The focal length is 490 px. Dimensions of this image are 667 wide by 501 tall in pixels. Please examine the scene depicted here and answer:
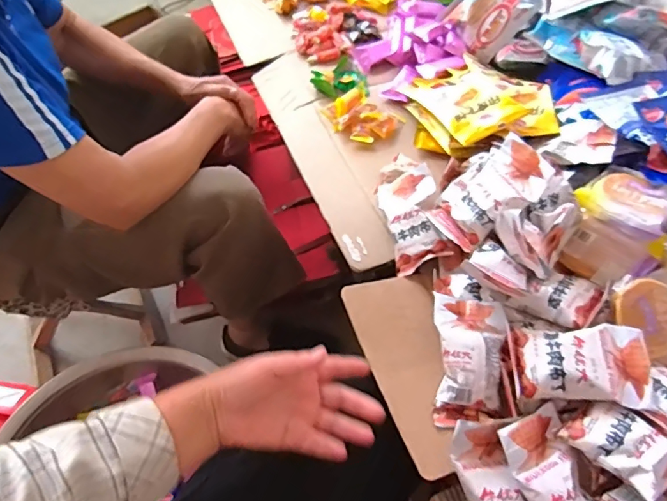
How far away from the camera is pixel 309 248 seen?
0.968 metres

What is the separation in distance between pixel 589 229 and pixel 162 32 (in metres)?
0.774

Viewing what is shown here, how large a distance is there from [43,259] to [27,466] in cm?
38.2

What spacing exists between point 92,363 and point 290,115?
572 millimetres

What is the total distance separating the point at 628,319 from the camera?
1.642 feet

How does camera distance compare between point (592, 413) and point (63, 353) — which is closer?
point (592, 413)

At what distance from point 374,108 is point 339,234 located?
0.227m

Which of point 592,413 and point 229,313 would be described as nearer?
point 592,413

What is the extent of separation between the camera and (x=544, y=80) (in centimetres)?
76.9

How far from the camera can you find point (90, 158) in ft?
1.810

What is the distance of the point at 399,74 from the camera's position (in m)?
0.811

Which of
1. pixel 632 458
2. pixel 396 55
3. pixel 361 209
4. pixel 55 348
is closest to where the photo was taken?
pixel 632 458

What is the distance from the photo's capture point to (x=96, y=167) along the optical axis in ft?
1.823

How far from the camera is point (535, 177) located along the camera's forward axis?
543mm

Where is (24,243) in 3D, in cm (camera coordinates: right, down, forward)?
(-42.8, -0.9, 67.7)

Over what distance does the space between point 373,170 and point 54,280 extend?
1.636 feet

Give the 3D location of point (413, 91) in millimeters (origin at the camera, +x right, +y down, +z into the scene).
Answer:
(124, -246, 759)

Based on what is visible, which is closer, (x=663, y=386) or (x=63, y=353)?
(x=663, y=386)

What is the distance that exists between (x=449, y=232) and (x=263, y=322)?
558mm

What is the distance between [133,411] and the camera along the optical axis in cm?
42.3

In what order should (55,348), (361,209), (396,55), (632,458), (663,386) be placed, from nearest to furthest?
1. (632,458)
2. (663,386)
3. (361,209)
4. (396,55)
5. (55,348)

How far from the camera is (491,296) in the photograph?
21.87 inches

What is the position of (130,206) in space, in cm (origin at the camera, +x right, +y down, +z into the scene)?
(-25.3, -5.4, 60.8)
